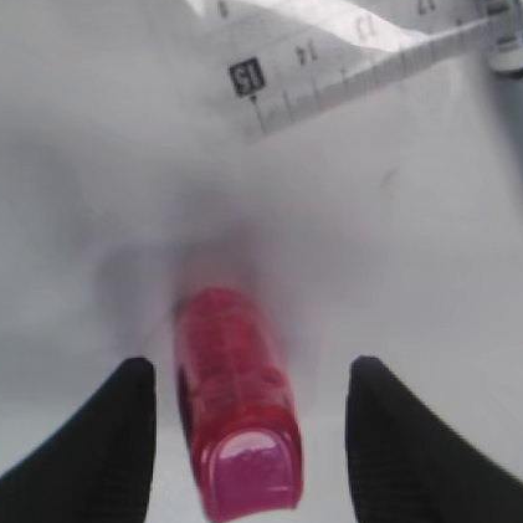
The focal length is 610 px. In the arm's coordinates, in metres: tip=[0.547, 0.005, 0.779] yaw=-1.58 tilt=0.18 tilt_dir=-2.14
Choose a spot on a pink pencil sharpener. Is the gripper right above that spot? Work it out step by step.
Pink pencil sharpener: at (234, 398)
Spot straight below the gripper: (253, 403)
Error right in the image ~ -0.006 m
Error up in the image ~ 0.016 m
Image right, in the arm's axes = (cos(yaw), sin(yaw)) = (cos(-1.58), sin(-1.58)) = (-0.009, -1.000)
Image up, in the arm's axes = (-sin(yaw), cos(yaw)) = (1.000, -0.009)
Move = error right * image right + error up * image up = -0.006 * (-0.009, -1.000) + 0.016 * (1.000, -0.009) = (0.016, 0.006) m
Target = tip + move = (0.547, 0.005) + (0.016, 0.006) = (0.563, 0.011) m
Distance to move = sqrt(0.016**2 + 0.006**2) = 0.017 m
Lined up (within 0.02 m)? 0.017 < 0.02, so yes
